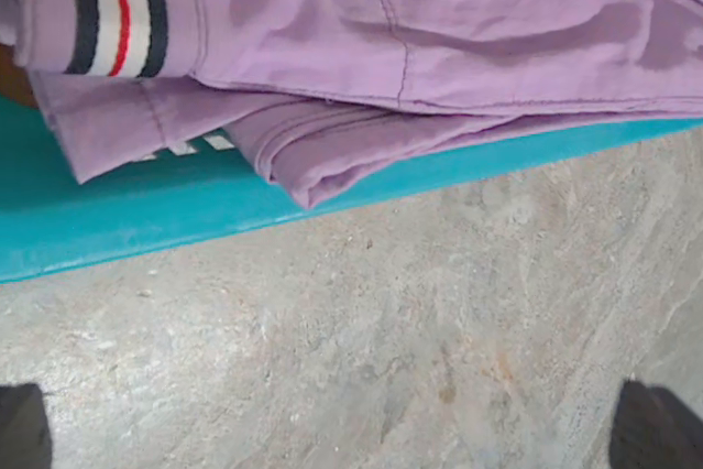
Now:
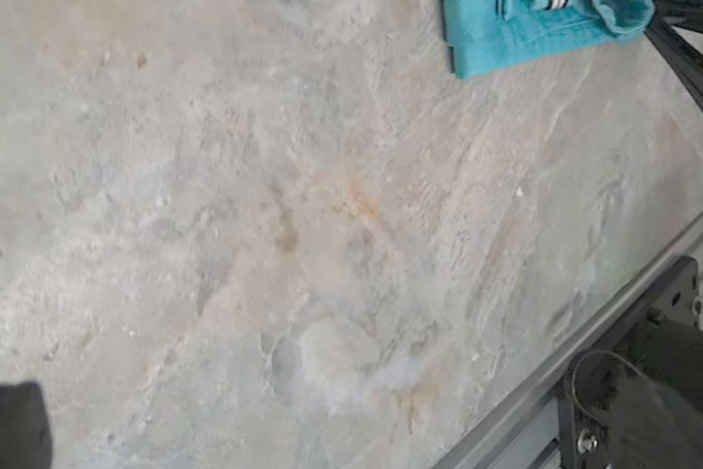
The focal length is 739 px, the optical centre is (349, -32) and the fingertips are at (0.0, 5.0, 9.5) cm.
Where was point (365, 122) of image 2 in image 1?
[515, 304]
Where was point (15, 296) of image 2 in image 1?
[273, 408]
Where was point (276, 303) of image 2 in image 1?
[434, 443]
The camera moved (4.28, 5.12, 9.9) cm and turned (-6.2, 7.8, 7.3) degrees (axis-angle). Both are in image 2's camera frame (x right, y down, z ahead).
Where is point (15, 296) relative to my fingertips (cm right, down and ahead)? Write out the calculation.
Same point in image 1: (273, 408)
Lens distortion: small
Corrected for the turn = (273, 408) rotated by (6.2, -7.8, -7.3) degrees = (227, 325)
Shift in x = 227 - 15 = 212 px
Pixels from centre = 227 - 349 = -122 px
Depth = (focal length * move right - pixels from centre * move ahead) / shift = (739 * 4.28 - (-122) * 9.9) / 212 = (3162.92 - (-1207.8)) / 212 = 4370.72 / 212 = 20.6 cm
Right of the camera: about -9.3 cm
Down from the camera: about 8.5 cm
From the fingertips = (right, down, depth) - fingertips = (-9.3, 8.5, 20.6) - (0.0, 5.0, 9.5) = (-9.3, 3.5, 11.1) cm
Would the fingertips close on that exact spot? no
